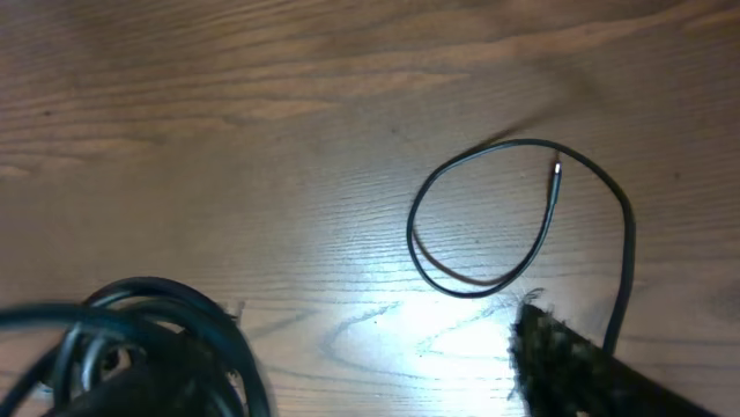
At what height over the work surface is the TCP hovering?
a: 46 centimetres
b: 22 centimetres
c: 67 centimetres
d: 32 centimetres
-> b
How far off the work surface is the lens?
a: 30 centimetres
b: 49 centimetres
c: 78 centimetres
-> a
